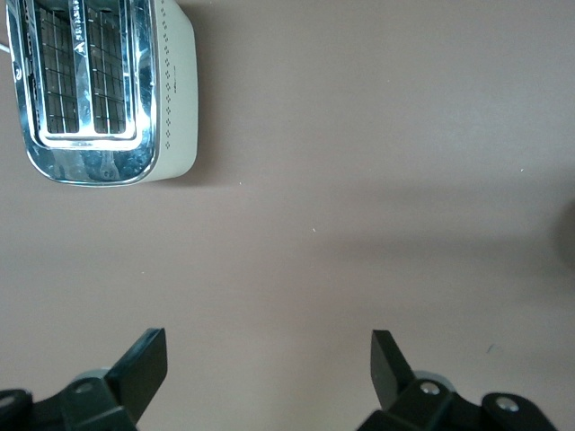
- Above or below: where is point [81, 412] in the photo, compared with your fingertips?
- Below
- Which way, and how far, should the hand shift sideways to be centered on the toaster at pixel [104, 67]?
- Left by 20.1 cm
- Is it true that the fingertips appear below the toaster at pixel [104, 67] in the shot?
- Yes
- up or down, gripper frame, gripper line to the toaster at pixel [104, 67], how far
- Up by 21.3 cm
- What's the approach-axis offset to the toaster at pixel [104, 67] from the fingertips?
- 24.6 cm
